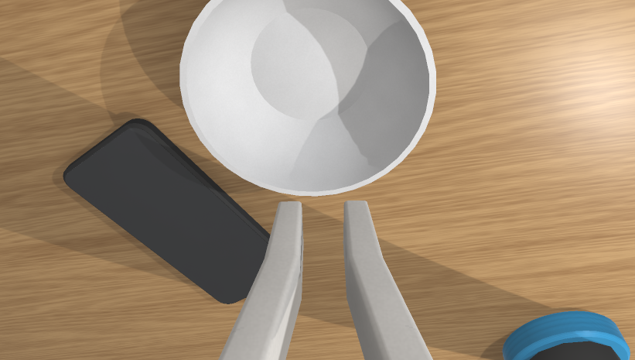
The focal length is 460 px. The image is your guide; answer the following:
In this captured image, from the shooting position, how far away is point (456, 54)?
22.7cm

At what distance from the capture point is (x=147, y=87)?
24.3cm

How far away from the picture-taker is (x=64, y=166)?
27.6cm

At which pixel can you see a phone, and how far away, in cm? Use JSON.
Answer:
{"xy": [172, 208], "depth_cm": 28.4}

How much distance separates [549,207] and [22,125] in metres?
0.31

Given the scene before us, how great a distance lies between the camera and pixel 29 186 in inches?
11.27

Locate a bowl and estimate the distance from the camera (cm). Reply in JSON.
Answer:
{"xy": [308, 87], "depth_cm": 23.6}

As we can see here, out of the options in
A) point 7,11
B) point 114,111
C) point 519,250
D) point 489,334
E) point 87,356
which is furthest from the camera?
point 87,356

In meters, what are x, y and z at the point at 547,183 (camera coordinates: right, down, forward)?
(0.137, 0.002, 0.275)

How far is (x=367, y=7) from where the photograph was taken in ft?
0.66

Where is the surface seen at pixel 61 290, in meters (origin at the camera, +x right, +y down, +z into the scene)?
(-0.192, 0.083, 0.348)

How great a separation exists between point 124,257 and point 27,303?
0.340ft

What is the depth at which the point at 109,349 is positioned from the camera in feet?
1.30

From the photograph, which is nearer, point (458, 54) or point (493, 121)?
point (458, 54)

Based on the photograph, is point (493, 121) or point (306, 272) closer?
point (493, 121)

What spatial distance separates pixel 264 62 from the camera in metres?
0.23

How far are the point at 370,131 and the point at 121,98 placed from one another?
133 millimetres

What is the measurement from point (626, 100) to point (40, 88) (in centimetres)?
30.7

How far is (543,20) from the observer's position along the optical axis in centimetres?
21.6
